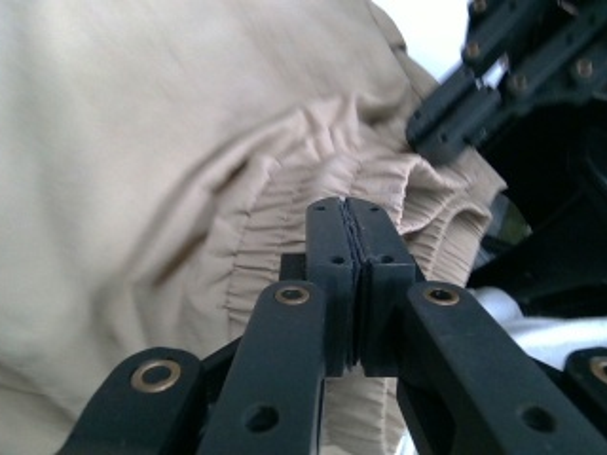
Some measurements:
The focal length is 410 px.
In terms of depth, which comes first from the camera: point (x=124, y=258) or point (x=382, y=109)? point (x=124, y=258)
Compare the depth of point (x=27, y=59) and point (x=270, y=355). Which is farther? point (x=27, y=59)
How far from point (x=124, y=258) is point (x=27, y=59) (centimeters)? 9
depth from camera for point (x=539, y=71)
Report lengths in centimeters. 16
Point (x=539, y=71) to point (x=270, y=355), how far (centimeters)? 17
Find the distance between point (x=378, y=357) and the camera. Report lengths in centimeters. 9
How far is point (x=103, y=319) from where the picture was taken (centimeters)? 13
How far is it from point (x=378, y=357) over to point (x=382, y=109) (centimeters)? 20
